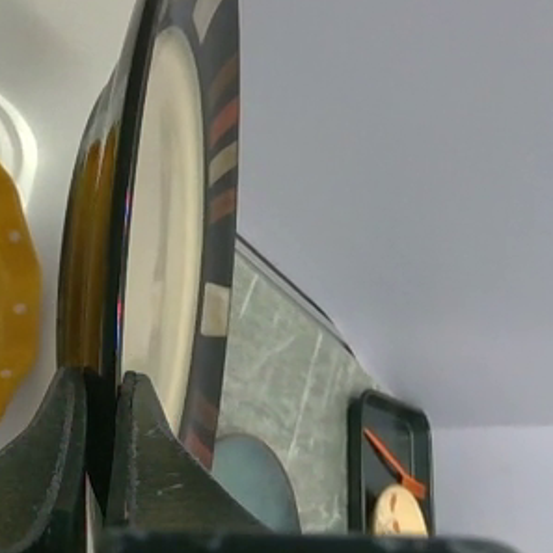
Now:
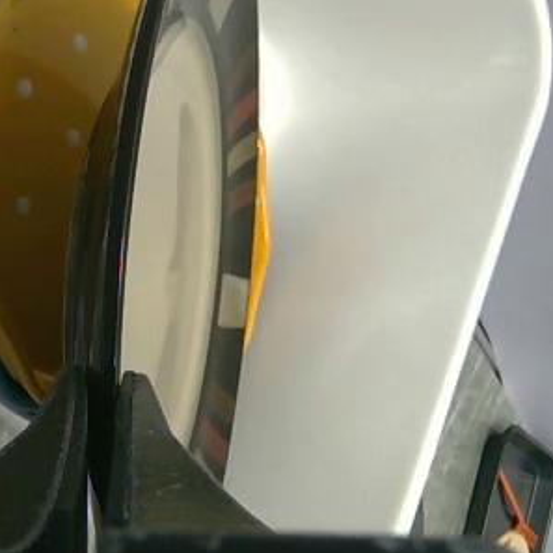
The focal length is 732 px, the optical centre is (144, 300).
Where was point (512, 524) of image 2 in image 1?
[398, 480]
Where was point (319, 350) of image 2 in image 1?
hidden
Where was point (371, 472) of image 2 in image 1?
hidden
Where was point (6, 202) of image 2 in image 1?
out of view
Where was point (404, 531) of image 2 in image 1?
on the gripper
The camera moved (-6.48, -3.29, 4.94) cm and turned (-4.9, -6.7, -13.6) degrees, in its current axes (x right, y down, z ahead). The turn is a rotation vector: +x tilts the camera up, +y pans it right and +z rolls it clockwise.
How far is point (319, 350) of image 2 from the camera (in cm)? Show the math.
Same point in image 1: hidden, so can't triangulate
Depth by eye ≈ 34.3 cm
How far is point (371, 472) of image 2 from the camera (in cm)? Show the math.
Same point in image 1: hidden, so can't triangulate
Depth by eye ≈ 30.1 cm
